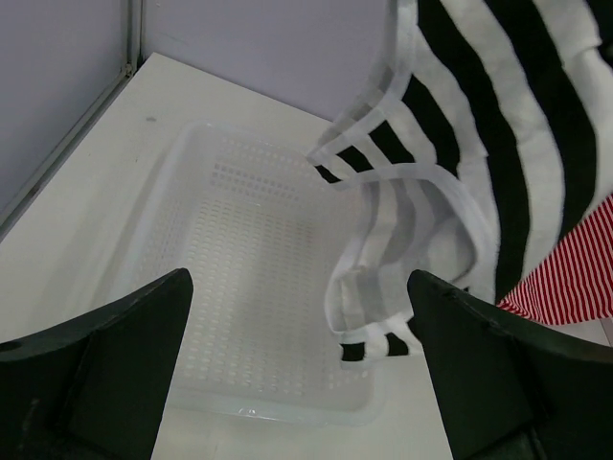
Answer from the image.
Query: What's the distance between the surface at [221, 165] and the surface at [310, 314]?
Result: My estimate is 0.241 meters.
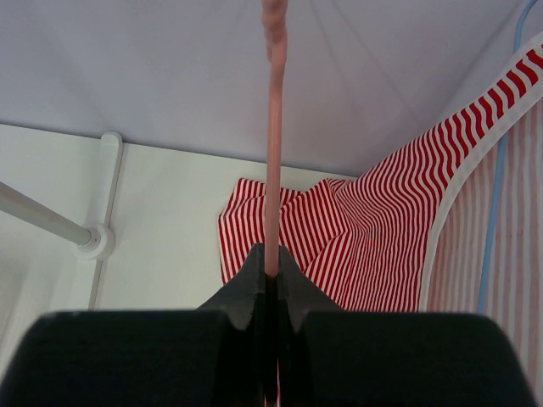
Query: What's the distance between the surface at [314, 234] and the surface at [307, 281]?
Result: My estimate is 0.422 meters.
